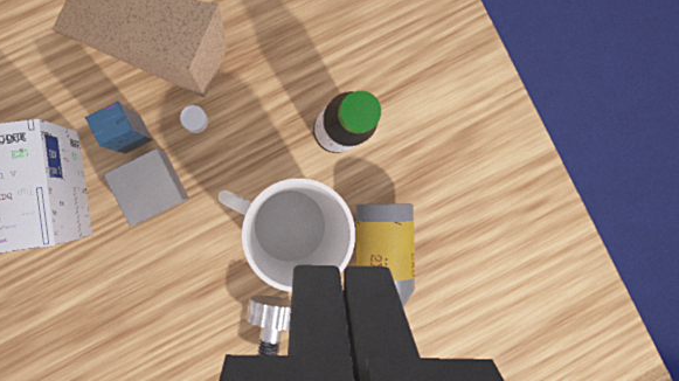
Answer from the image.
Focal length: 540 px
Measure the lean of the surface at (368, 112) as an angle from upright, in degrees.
90
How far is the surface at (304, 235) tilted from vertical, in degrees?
90
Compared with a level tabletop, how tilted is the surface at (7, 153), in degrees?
0
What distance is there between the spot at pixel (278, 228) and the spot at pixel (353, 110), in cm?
16.2
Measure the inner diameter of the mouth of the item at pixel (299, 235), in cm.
7.7
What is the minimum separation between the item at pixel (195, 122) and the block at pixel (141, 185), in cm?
2.9
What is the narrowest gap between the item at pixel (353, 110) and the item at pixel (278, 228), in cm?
3.8
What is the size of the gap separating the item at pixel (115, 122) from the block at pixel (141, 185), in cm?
1.5
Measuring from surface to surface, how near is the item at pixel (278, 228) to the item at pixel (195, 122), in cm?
6.4
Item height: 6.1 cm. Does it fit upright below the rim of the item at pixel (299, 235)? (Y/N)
Y
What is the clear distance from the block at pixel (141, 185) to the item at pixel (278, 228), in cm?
3.1
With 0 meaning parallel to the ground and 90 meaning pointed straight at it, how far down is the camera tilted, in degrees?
81
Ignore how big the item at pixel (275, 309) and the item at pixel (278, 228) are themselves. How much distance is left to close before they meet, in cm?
2.8
